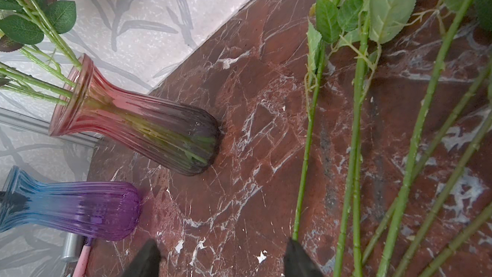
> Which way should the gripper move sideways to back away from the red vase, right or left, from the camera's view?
Right
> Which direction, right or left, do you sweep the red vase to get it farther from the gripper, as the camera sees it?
Left
